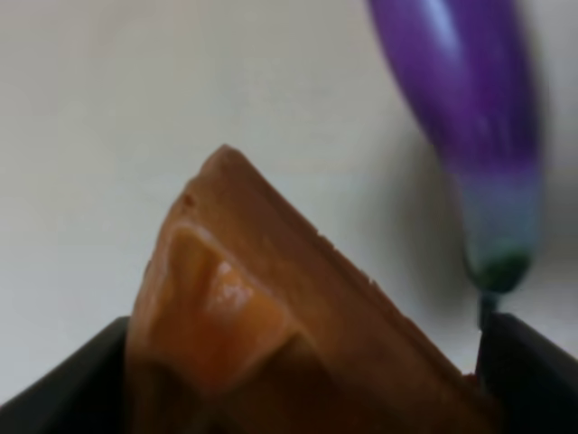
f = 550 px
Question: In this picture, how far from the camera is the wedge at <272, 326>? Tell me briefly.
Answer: The distance from the camera to the wedge at <272, 326> is 0.084 m.

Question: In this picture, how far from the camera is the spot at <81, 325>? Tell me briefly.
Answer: The distance from the camera to the spot at <81, 325> is 0.276 m.

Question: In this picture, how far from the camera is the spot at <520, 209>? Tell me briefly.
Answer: The distance from the camera to the spot at <520, 209> is 0.216 m.

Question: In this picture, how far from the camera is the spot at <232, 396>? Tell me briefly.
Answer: The distance from the camera to the spot at <232, 396> is 0.086 m.

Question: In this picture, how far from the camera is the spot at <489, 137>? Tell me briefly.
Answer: The distance from the camera to the spot at <489, 137> is 0.201 m.

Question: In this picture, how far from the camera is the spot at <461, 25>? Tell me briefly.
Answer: The distance from the camera to the spot at <461, 25> is 0.191 m.

